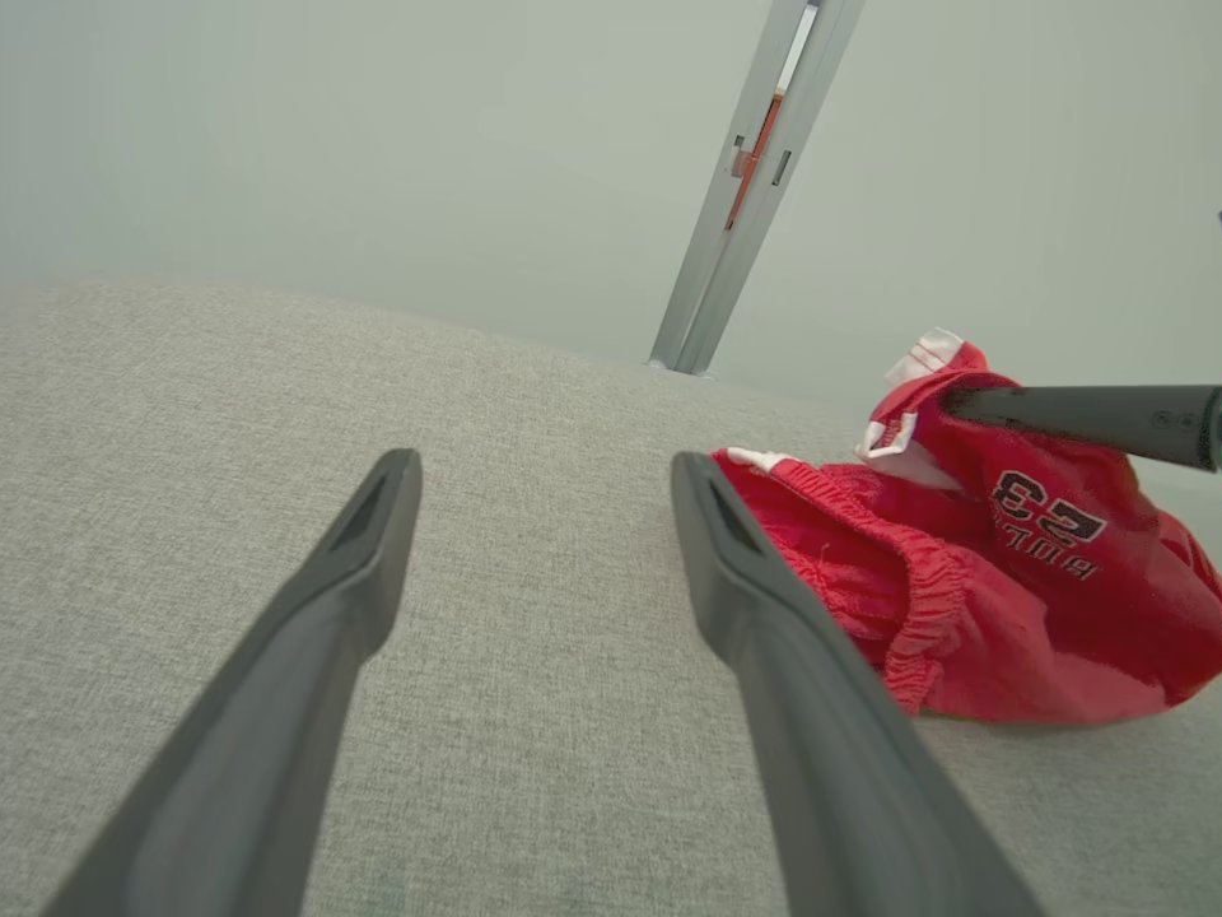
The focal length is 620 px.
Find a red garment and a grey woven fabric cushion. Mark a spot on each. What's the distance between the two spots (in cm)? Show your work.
Red garment: pixel (1027, 596), depth ≈ 22.0 cm
Grey woven fabric cushion: pixel (26, 504), depth ≈ 22.9 cm
Offset in the image plane ≈ 37.3 cm
Depth offset = 22.9 - 22.0 = 0.9 cm
Distance = √(offset in the image plane² + depth offset²) = √(37.3² + 0.9²) = 37.3 cm
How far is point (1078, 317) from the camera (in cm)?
70.3
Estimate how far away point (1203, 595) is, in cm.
21.8
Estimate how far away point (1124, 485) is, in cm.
21.9
